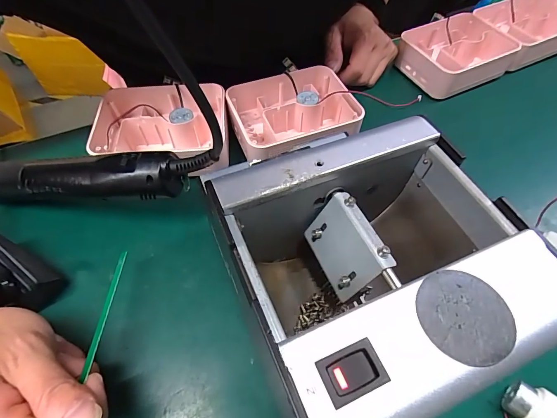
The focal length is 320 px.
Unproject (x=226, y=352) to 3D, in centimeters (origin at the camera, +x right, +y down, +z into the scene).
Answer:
(-4.0, 11.0, 24.9)

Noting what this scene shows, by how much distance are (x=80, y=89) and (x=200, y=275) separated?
140.9cm

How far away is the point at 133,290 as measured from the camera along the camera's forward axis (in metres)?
0.271

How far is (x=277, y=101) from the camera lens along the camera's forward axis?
387mm

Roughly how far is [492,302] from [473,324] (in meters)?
0.013

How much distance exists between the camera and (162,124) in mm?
326

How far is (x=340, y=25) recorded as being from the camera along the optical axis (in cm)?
39.5

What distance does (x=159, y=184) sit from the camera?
243 mm

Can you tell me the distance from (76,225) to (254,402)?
21.9 cm

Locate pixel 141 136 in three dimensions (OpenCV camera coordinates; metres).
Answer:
(-0.143, -0.076, 0.339)

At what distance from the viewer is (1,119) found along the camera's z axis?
1038mm

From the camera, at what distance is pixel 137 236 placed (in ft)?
0.966

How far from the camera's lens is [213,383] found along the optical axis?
23.8 cm

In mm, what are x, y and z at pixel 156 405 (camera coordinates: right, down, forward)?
(-86, 138, 228)

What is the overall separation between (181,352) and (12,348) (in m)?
0.105

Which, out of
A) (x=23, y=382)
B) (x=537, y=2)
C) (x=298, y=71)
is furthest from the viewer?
(x=537, y=2)

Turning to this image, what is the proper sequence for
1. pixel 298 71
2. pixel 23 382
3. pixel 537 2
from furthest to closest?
pixel 537 2
pixel 298 71
pixel 23 382

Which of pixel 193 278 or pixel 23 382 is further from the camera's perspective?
pixel 193 278

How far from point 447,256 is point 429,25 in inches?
15.20

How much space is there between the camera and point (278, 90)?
1.231 ft

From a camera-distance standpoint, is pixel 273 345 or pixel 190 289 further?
pixel 190 289

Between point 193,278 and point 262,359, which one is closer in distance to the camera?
point 262,359

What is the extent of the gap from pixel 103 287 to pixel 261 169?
0.661ft
